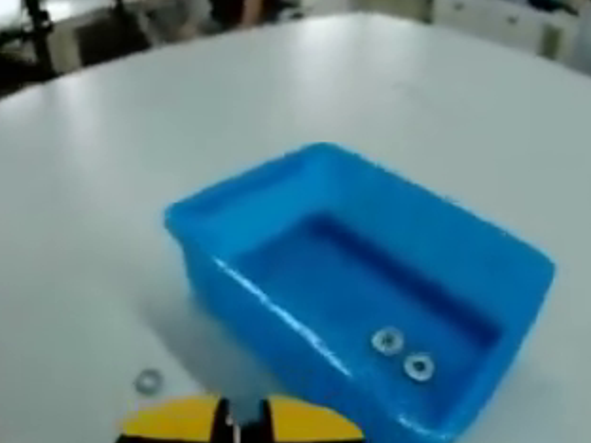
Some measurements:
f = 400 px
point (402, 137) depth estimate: 39 centimeters
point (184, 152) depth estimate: 36 centimeters
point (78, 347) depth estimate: 18 centimeters
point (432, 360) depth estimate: 19 centimeters
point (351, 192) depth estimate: 25 centimeters
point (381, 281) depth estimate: 23 centimeters
